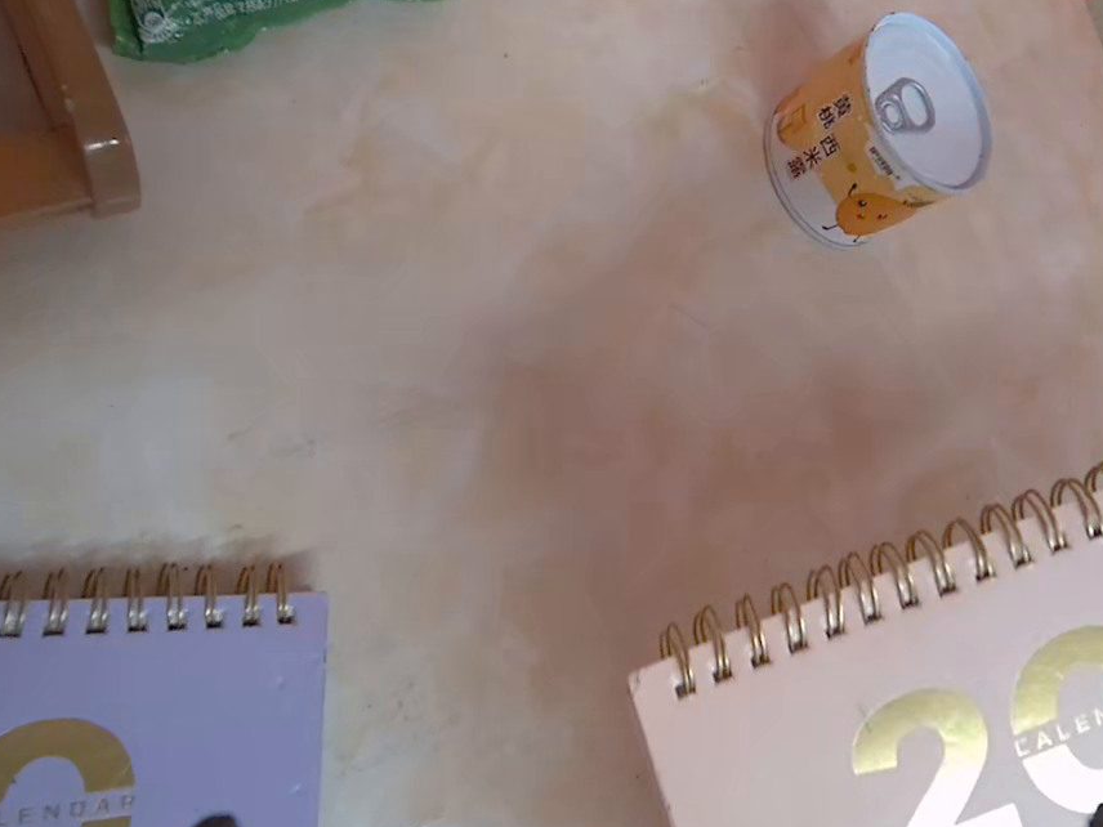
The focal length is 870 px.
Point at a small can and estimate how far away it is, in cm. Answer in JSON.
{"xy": [878, 137], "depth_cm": 33.7}
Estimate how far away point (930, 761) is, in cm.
18.2
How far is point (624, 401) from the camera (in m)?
0.31
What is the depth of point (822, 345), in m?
0.37
